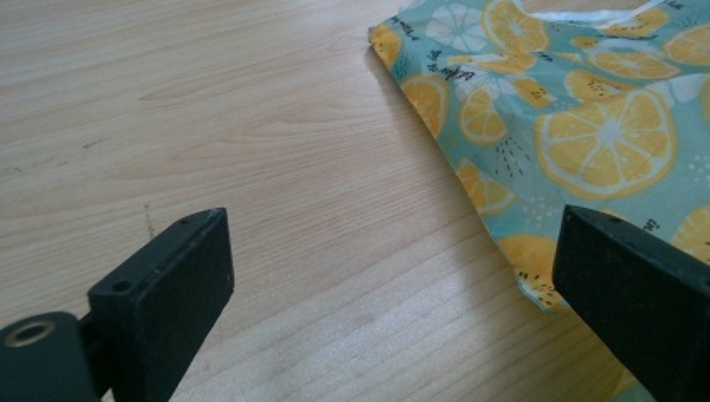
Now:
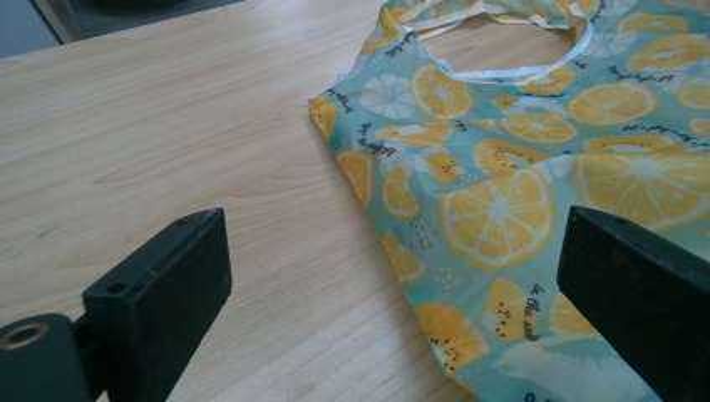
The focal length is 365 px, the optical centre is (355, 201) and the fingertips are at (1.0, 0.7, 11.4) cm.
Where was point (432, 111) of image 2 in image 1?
[506, 46]
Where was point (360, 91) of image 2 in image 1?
[427, 20]
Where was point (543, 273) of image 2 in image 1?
[661, 207]
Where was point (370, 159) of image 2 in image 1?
[443, 85]
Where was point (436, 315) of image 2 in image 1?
[526, 247]
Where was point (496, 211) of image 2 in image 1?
[606, 135]
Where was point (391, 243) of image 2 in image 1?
[468, 172]
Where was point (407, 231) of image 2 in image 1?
[491, 157]
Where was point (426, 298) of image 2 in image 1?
[512, 230]
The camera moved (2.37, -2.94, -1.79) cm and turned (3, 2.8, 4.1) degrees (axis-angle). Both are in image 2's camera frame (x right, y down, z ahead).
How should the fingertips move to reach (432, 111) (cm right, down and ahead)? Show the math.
In image 1: (506, 46)
Lens distortion: small
Corrected for the turn = (506, 46) rotated by (-3, -2.8, -4.1) degrees = (472, 61)
Disparity in y = 61 − 111 = -50 px
Pixels from centre = 61 − 201 = -140 px
Depth = (focal length × move down − pixels from centre × move ahead) / disparity = (365 × (-2.94) − (-140) × (-1.79)) / (-50) = (-1073.1 − 250.6) / (-50) = -1323.7 / (-50) = 26.5 cm
Right of the camera = (x − centre x) × depth / focal length = (432 − 355) × 26.5 / 365 = 5.6 cm
Down from the camera = (y − centre y) × depth / focal length = (111 − 201) × 26.5 / 365 = -6.5 cm
Offset = (right, down, depth) − fingertips = (5.6, -6.5, 26.5) − (1.0, 0.7, 11.4) = (4.6, -7.2, 15.1) cm
Between the fingers? no
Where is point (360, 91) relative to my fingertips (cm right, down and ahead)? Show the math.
In image 1: (427, 20)
Lens distortion: small
Corrected for the turn = (427, 20) rotated by (-3, -2.8, -4.1) degrees = (395, 41)
Disparity in y = 41 − 91 = -50 px
Pixels from centre = 41 − 201 = -160 px
Depth = (focal length × move down − pixels from centre × move ahead) / disparity = (365 × (-2.94) − (-160) × (-1.79)) / (-50) = (-1073.1 − 286.4) / (-50) = -1359.5 / (-50) = 27.2 cm
Right of the camera = (x − centre x) × depth / focal length = (360 − 355) × 27.2 / 365 = 0.4 cm
Down from the camera = (y − centre y) × depth / focal length = (91 − 201) × 27.2 / 365 = -8.2 cm
Offset = (right, down, depth) − fingertips = (0.4, -8.2, 27.2) − (1.0, 0.7, 11.4) = (-0.6, -8.9, 15.8) cm
Between the fingers? no
